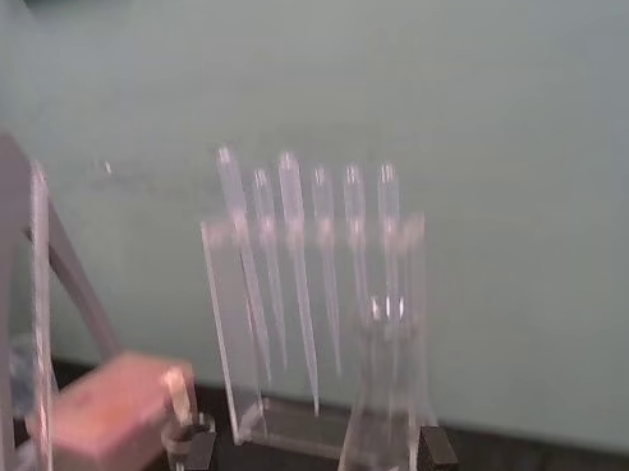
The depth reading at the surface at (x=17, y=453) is 39.0 cm.
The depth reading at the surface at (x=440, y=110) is 60.3 cm.
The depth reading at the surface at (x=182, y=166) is 76.6 cm.
